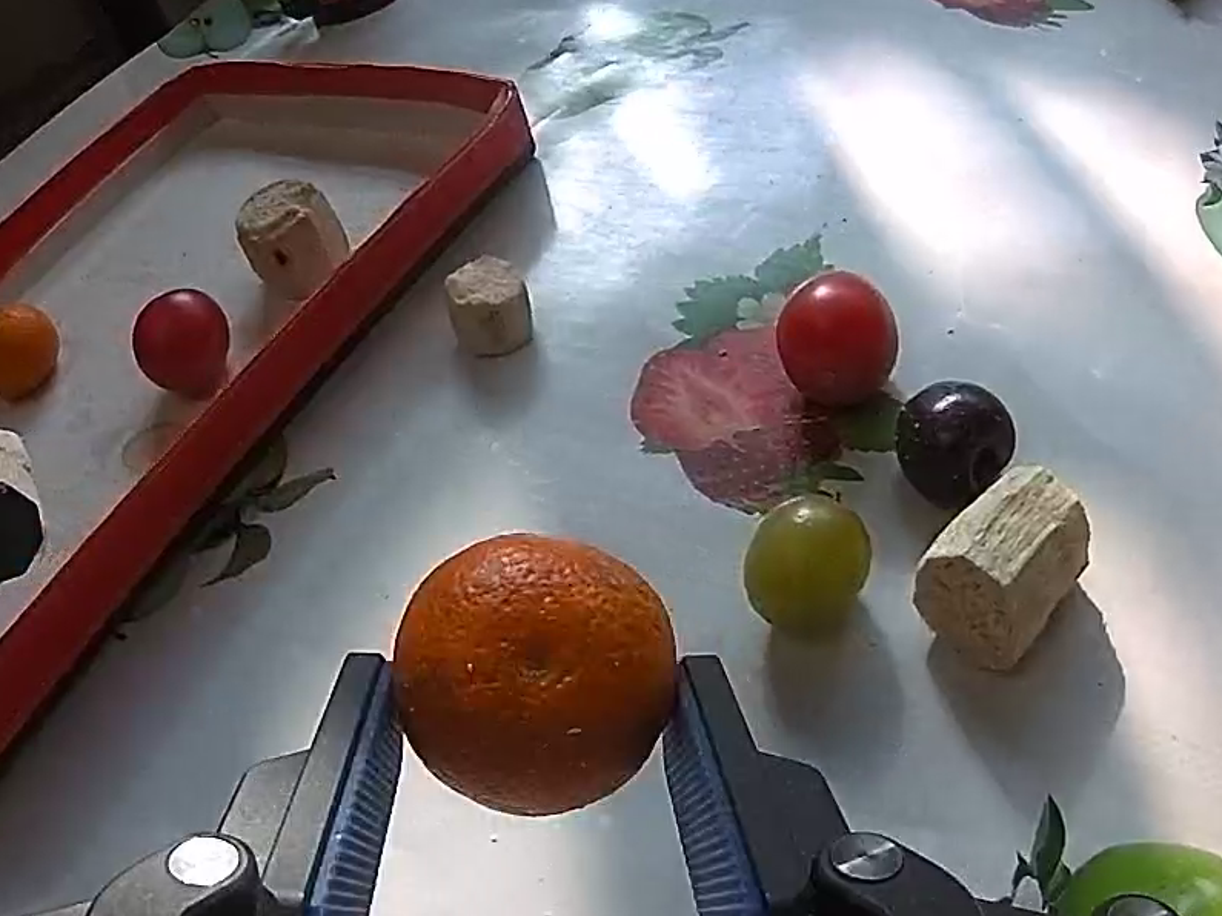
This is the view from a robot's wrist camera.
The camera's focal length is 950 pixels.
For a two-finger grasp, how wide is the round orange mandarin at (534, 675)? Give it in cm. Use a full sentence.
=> The physical width of the round orange mandarin at (534, 675) comes out to 3.5 cm.
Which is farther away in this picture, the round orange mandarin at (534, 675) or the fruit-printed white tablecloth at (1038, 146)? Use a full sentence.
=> Of the round orange mandarin at (534, 675) and the fruit-printed white tablecloth at (1038, 146), the one sitting further away is the fruit-printed white tablecloth.
